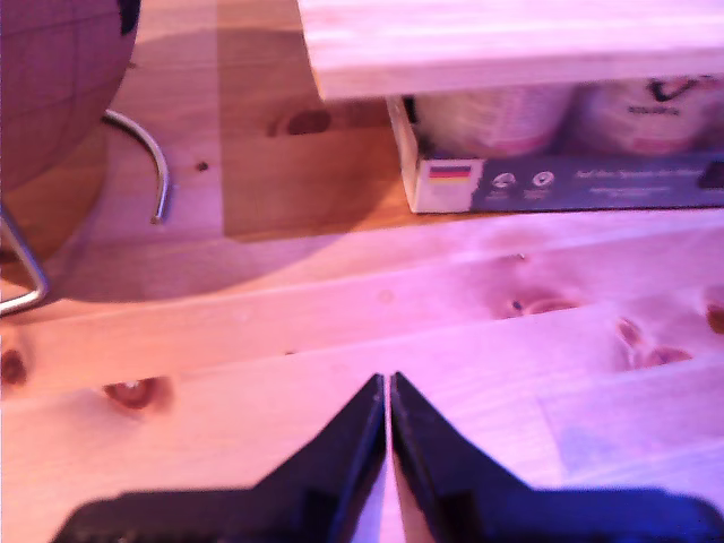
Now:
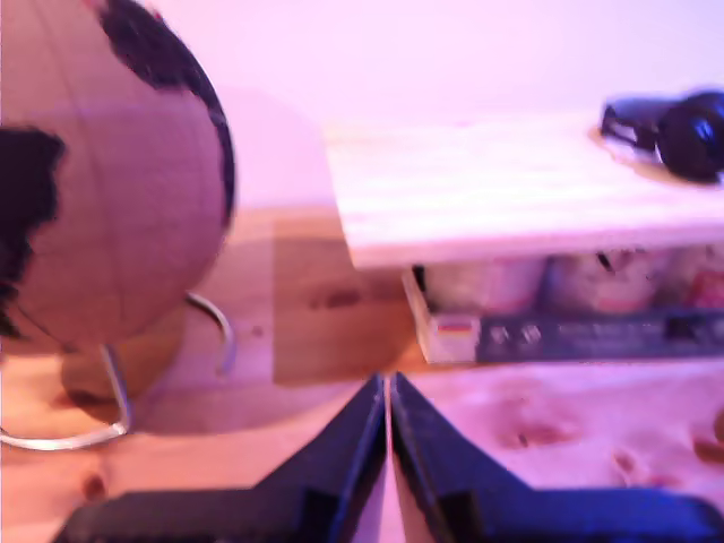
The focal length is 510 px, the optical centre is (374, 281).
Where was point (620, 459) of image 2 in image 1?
[625, 329]
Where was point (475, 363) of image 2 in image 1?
[470, 213]
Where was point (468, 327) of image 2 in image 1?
[467, 172]
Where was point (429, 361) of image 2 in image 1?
[414, 211]
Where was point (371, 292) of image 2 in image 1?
[346, 113]
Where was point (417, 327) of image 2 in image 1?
[403, 167]
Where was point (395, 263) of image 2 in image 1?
[378, 94]
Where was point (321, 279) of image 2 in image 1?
[281, 93]
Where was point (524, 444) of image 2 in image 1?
[518, 312]
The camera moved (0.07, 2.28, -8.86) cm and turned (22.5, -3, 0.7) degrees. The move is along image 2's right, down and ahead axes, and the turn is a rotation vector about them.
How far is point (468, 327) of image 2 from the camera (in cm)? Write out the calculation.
Match in image 1: (467, 172)
Lens distortion: small
Corrected for the turn = (467, 172) rotated by (-22.5, 3, -0.7) degrees = (494, 374)
Shift in y = 374 - 327 = 47 px
Pixels from centre = 374 - 281 = 93 px
Depth = (focal length * move down - pixels from centre * move ahead) / shift = (510 * 2.28 - 93 * (-8.86)) / 47 = (1162.8 - (-823.98)) / 47 = 1986.78 / 47 = 42.3 cm
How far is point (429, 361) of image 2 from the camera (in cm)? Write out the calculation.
Match in image 1: (414, 211)
Lens distortion: small
Corrected for the turn = (414, 211) rotated by (-22.5, 3, -0.7) degrees = (443, 414)
Shift in y = 414 - 361 = 53 px
Pixels from centre = 414 - 281 = 133 px
Depth = (focal length * move down - pixels from centre * move ahead) / shift = (510 * 2.28 - 133 * (-8.86)) / 53 = (1162.8 - (-1178.38)) / 53 = 2341.18 / 53 = 44.2 cm
